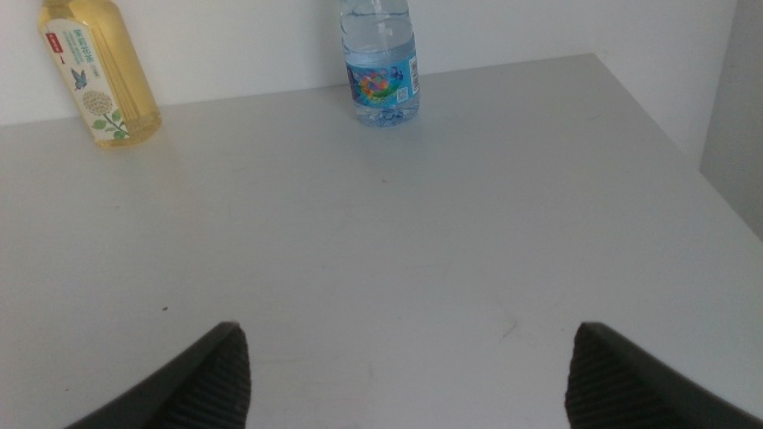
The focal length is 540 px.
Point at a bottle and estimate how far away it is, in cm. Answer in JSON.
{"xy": [84, 30], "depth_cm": 49.4}
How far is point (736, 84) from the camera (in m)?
0.603
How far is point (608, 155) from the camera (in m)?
0.429
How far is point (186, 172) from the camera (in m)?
0.493
